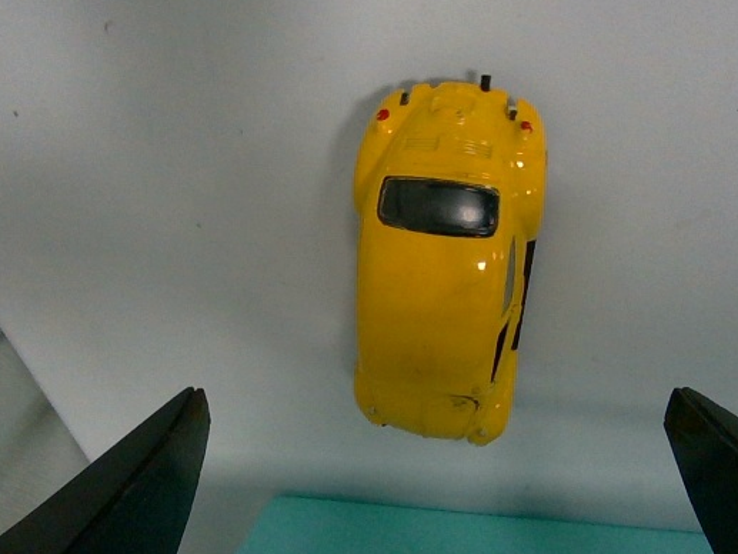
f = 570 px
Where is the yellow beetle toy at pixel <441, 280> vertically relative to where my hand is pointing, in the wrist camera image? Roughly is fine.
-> Up by 6mm.
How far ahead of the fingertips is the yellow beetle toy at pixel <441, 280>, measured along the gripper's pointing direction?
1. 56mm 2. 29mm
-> 2. 29mm
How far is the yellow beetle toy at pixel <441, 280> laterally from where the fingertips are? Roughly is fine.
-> Right by 5mm.
